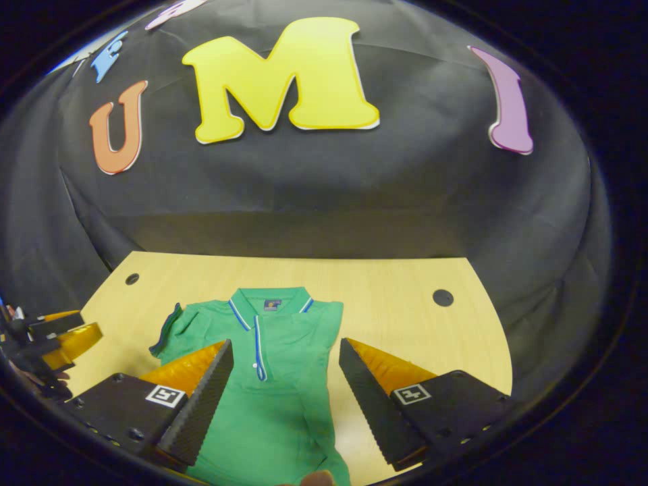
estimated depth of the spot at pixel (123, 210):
42.8 cm
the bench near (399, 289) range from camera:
46.5 cm
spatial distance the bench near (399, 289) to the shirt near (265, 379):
34.8 cm
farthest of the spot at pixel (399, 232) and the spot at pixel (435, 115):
The spot at pixel (399, 232)
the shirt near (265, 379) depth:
27.2 cm
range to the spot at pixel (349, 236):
49.1 cm
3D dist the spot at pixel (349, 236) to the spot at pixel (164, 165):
46.7 cm
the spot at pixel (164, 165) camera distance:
36.0 cm
